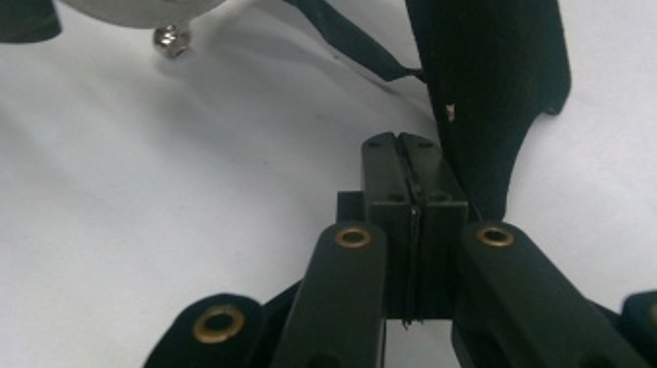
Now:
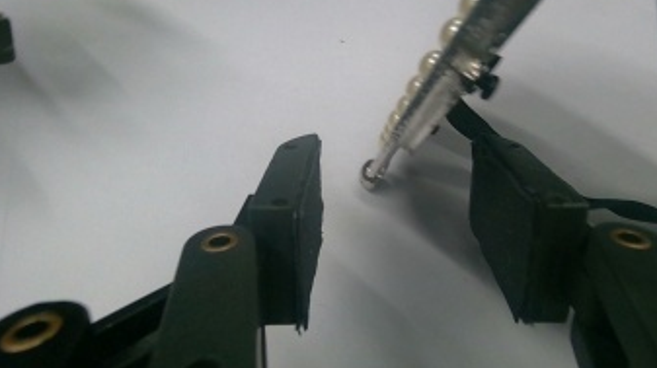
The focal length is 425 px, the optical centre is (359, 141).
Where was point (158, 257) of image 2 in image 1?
out of view
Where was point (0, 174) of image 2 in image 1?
out of view
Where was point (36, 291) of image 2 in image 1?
out of view
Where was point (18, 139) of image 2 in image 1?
out of view
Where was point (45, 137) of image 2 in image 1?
out of view
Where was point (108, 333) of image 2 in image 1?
on the gripper
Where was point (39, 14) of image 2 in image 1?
out of view
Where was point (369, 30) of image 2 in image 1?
out of view
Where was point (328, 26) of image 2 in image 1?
out of view
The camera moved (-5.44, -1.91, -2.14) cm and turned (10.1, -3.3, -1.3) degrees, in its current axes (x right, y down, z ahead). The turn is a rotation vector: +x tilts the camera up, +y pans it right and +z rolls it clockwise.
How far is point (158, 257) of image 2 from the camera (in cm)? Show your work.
Same point in image 1: out of view, so can't triangulate
Depth ~ 15.0 cm
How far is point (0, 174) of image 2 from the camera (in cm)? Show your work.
Same point in image 1: out of view, so can't triangulate
Depth ~ 17.8 cm
